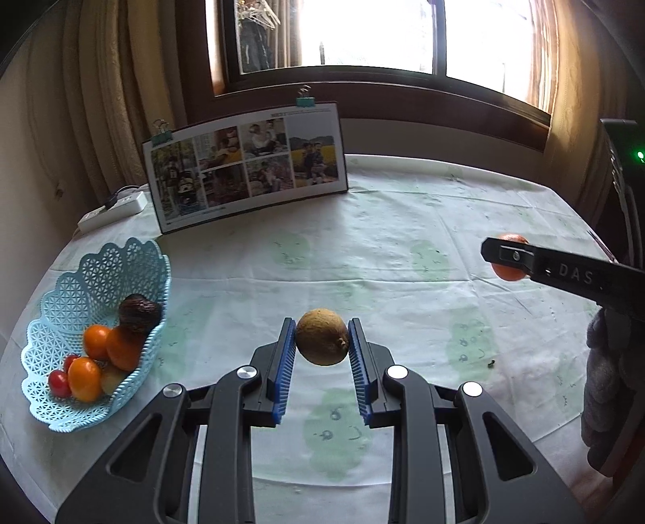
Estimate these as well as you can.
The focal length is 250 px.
Is the point at (224, 167) less than 50 centimeters from the camera?
(A) No
(B) Yes
B
How far is the point at (218, 157) from me, looking through this camera?
(A) 63.8 centimeters
(B) 29.8 centimeters
(C) 136.8 centimeters
(D) 13.9 centimeters
B
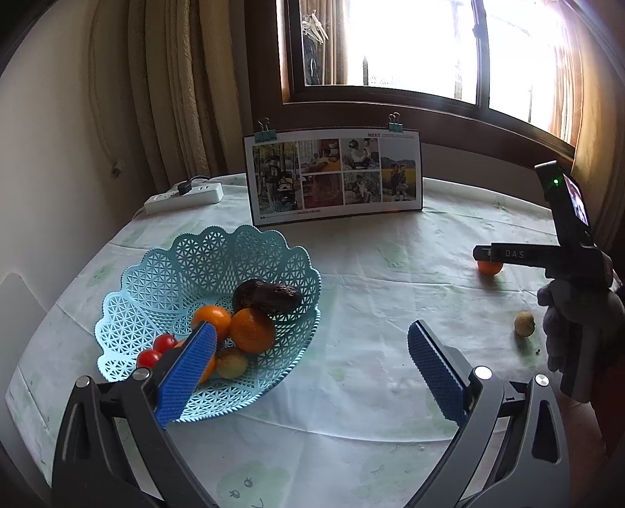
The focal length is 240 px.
Is the point at (408, 371) less than 8 centimeters from the camera?
(A) No
(B) Yes
A
How far is the point at (198, 206) from me, looking through this camera?
(A) 44.7 centimeters
(B) 71.3 centimeters
(C) 113.6 centimeters
A
